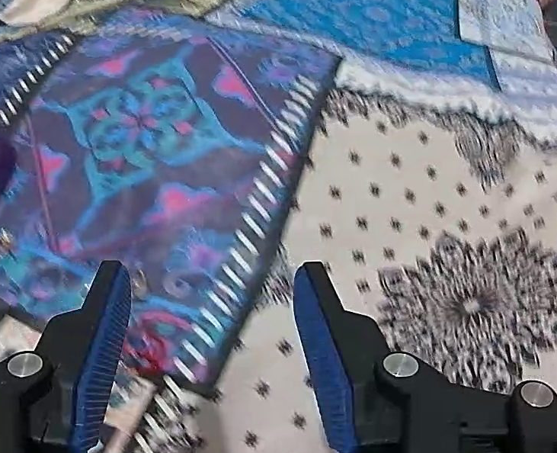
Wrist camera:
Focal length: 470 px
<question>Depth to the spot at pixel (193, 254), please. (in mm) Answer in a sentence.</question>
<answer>Looking through the camera, the spot at pixel (193, 254) is about 248 millimetres away.</answer>
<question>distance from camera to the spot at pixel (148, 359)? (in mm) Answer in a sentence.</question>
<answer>The distance between the lens and the spot at pixel (148, 359) is 209 millimetres.</answer>
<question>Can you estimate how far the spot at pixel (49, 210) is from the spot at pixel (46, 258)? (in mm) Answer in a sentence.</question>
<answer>A string stretched from the spot at pixel (46, 258) to the spot at pixel (49, 210) would measure 32 millimetres.</answer>
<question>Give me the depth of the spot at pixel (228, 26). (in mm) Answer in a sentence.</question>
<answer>The estimated depth of the spot at pixel (228, 26) from the camera is 363 millimetres.</answer>
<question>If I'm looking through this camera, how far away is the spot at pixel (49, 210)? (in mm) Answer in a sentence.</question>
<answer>From the lens, the spot at pixel (49, 210) is about 250 millimetres away.</answer>
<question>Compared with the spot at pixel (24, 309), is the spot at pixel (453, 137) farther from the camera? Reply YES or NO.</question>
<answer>YES</answer>
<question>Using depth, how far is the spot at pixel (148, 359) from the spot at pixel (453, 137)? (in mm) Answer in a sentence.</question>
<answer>The actual distance between the spot at pixel (148, 359) and the spot at pixel (453, 137) is close to 212 millimetres.</answer>
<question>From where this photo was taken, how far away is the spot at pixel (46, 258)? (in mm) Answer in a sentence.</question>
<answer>From the viewpoint of this photo, the spot at pixel (46, 258) is 233 millimetres away.</answer>
